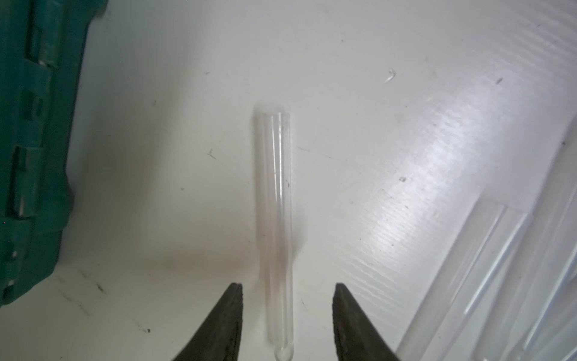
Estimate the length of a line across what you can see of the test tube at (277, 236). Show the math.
Real size ≈ 1.6 cm
Endpoints: (265, 237), (291, 236)
Size in the image = √((291 - 265)² + (237 - 236)²) = 26 px
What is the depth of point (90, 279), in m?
0.141
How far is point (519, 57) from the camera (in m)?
0.098
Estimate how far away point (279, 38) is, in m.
0.104
